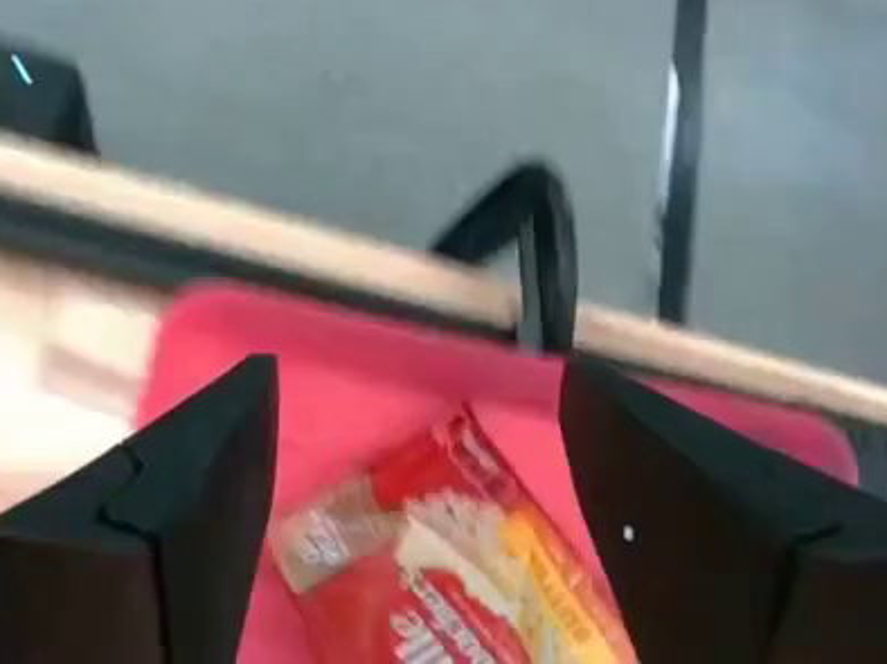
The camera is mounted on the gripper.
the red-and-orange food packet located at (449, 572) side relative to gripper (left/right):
right
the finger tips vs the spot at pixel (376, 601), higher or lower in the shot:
higher
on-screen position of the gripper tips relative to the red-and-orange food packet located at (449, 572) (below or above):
above
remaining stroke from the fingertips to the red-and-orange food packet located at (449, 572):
4.6 in
